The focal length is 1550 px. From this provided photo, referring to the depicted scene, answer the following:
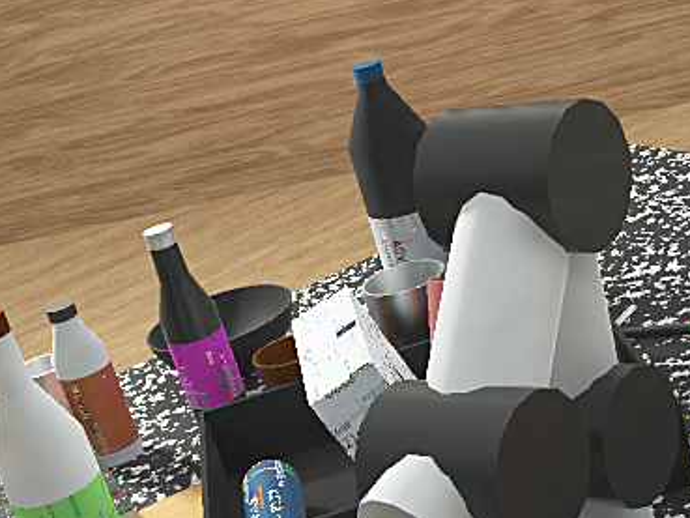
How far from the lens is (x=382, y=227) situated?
5.423ft

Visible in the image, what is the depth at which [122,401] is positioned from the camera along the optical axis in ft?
5.374

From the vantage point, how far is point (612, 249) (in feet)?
5.938

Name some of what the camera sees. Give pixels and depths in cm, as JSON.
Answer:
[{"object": "bottle", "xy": [92, 388], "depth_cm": 161.2}]

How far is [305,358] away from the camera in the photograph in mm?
1327

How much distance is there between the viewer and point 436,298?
4.658 ft

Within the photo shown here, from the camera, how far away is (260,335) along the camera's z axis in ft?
5.681

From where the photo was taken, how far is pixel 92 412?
63.73 inches

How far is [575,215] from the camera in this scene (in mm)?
979
